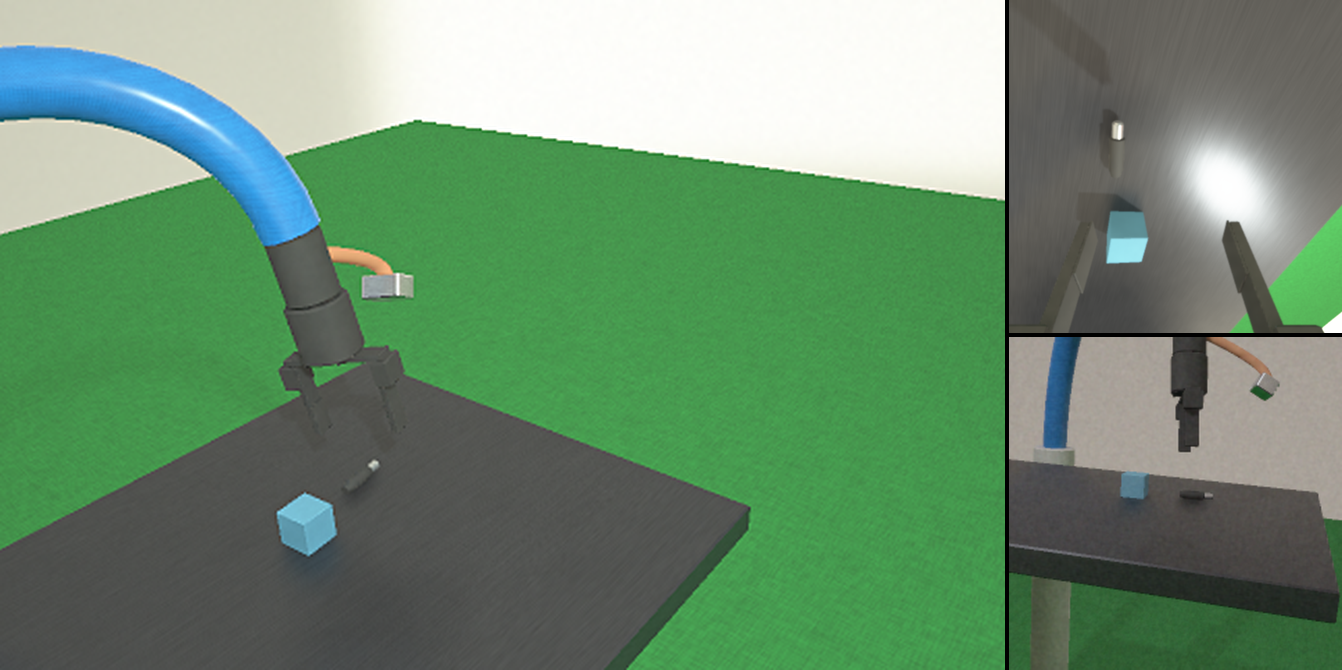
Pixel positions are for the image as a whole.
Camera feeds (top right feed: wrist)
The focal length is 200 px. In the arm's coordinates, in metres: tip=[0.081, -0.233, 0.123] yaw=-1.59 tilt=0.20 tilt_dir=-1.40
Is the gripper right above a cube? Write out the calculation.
Cube: pixel (1126, 236)
Going straight down, the gripper lands at: (1142, 164)
Offset right in the image ≈ -0.022 m
Offset up in the image ≈ -0.055 m
Image right, in the arm's axes = (cos(yaw), sin(yaw)) = (cos(-1.59), sin(-1.59)) = (-0.019, -1.000)
Image up, in the arm's axes = (-sin(yaw), cos(yaw)) = (1.000, -0.019)
Move = offset right * image right + offset up * image up = -0.022 * (-0.019, -1.000) + (-0.055) * (1.000, -0.019) = (-0.055, 0.023) m
Goal = tip + move = (0.081, -0.233) + (-0.055, 0.023) = (0.026, -0.210) m
Distance to move = sqrt((-0.055)^2 + 0.023^2) = 0.060 m
Lined up (within 0.02 m)? 0.060 >= 0.02, so no
